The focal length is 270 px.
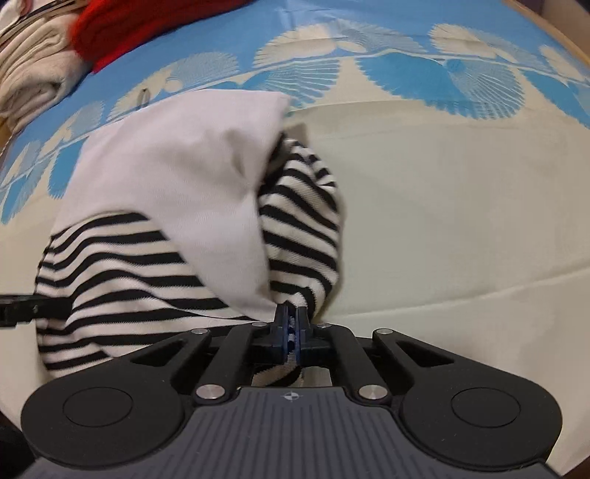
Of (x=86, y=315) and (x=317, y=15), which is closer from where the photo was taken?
(x=86, y=315)

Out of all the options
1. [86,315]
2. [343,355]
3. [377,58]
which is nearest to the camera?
[343,355]

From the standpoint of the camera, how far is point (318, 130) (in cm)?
28.3

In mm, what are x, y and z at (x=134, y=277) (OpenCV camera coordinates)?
(-103, 17, 156)

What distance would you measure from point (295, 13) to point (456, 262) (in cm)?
58.2

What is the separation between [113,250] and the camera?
162 mm

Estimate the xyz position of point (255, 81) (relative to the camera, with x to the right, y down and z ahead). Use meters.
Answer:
(-0.055, -0.245, 0.344)

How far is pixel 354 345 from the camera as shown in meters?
0.083

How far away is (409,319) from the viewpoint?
0.197 m

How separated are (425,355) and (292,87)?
354 millimetres

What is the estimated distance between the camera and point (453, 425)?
4.2 cm

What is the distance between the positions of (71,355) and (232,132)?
0.214 metres

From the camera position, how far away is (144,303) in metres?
0.150

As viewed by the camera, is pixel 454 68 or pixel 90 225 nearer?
pixel 90 225

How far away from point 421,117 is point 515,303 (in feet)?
0.717

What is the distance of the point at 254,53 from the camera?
1.250 ft

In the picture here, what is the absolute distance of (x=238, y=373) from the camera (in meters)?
0.066
